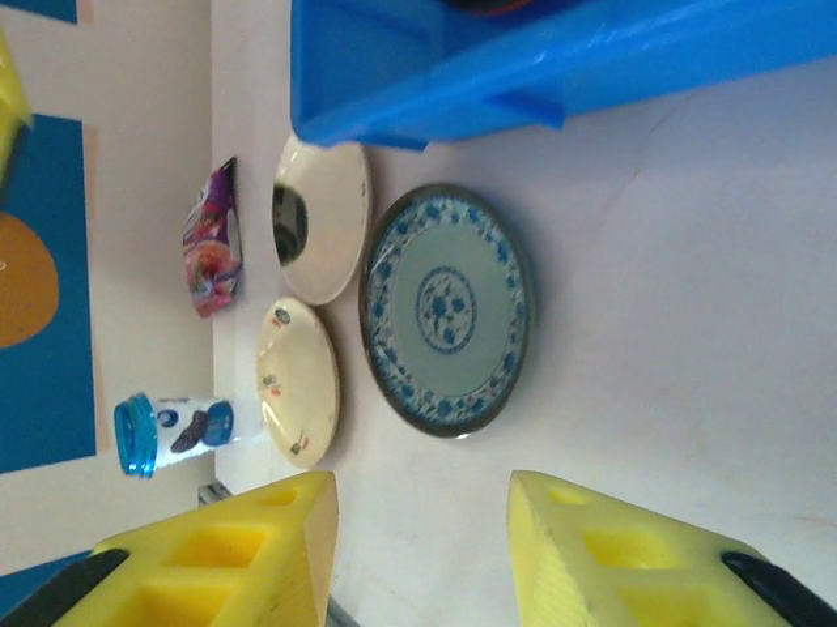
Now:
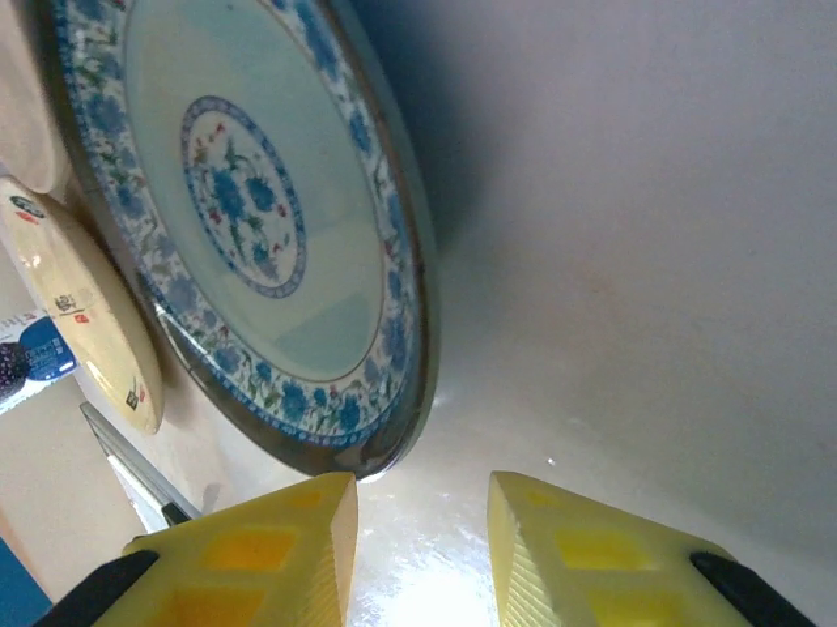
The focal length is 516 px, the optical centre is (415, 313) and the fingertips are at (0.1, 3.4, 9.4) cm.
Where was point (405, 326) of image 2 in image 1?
[515, 353]
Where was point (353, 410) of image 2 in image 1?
[480, 403]
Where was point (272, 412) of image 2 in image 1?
[430, 414]
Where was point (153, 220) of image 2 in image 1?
[386, 319]
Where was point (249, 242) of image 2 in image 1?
[443, 327]
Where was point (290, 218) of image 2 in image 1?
[470, 315]
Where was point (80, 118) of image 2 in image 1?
[372, 270]
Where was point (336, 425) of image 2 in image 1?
[469, 412]
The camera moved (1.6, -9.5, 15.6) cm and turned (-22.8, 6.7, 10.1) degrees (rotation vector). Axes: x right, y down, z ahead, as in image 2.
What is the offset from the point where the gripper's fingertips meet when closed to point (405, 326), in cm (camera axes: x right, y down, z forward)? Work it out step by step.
Same point in image 1: (515, 353)
Lens distortion: small
Corrected for the turn = (515, 353) rotated by (22.8, -6.7, -10.1) degrees = (444, 130)
Disparity in y = 130 − 326 = -196 px
Pixels from centre = 130 − 313 = -183 px
Depth = (focal length × move down − pixels from centre × move ahead) / disparity = (516 × (-9.5) − (-183) × 15.6) / (-196) = (-4902 − (-2854.8)) / (-196) = -2047.2 / (-196) = 10.4 cm
Right of the camera = (x − centre x) × depth / focal length = (405 − 415) × 10.4 / 516 = -0.2 cm
Down from the camera = (y − centre y) × depth / focal length = (326 − 313) × 10.4 / 516 = 0.3 cm
Offset = (right, down, depth) − fingertips = (-0.2, 0.3, 10.4) − (0.1, 3.4, 9.4) = (-0.3, -3.1, 1.0) cm
Is that point where the fingertips would close? no
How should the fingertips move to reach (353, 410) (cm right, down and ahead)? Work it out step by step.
Same point in image 1: (480, 403)
Lens distortion: small
Corrected for the turn = (480, 403) rotated by (22.8, -6.7, -10.1) degrees = (416, 188)
Disparity in y = 188 − 410 = -222 px
Pixels from centre = 188 − 313 = -125 px
Depth = (focal length × move down − pixels from centre × move ahead) / disparity = (516 × (-9.5) − (-125) × 15.6) / (-222) = (-4902 − (-1950)) / (-222) = -2952 / (-222) = 13.3 cm
Right of the camera = (x − centre x) × depth / focal length = (353 − 415) × 13.3 / 516 = -1.6 cm
Down from the camera = (y − centre y) × depth / focal length = (410 − 313) × 13.3 / 516 = 2.5 cm
Offset = (right, down, depth) − fingertips = (-1.6, 2.5, 13.3) − (0.1, 3.4, 9.4) = (-1.7, -0.9, 3.9) cm
Is that point where the fingertips would close? no
